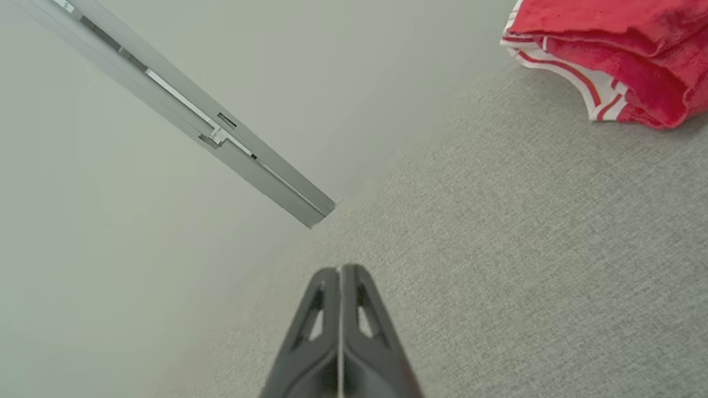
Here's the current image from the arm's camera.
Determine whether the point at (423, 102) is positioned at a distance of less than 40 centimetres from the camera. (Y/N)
N
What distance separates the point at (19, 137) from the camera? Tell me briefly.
Close to 75.3 centimetres.
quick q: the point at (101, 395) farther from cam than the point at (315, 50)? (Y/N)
Y
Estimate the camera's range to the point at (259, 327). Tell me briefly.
42.7 centimetres.
